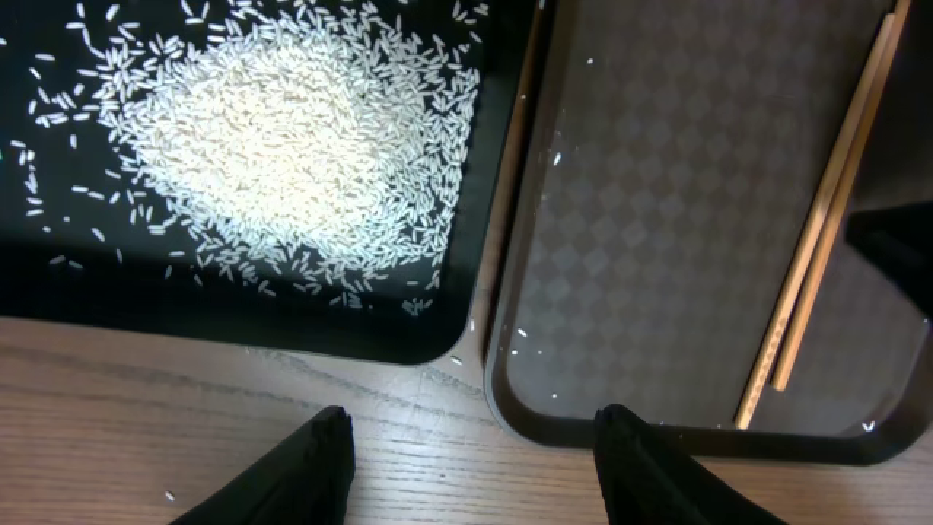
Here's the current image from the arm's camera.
My fingers vs the black tray near (121,298): how far apart, left to right, in cm?
left by 15.7 cm
remaining end effector advance to the black tray near (121,298), in cm?
11.2 cm
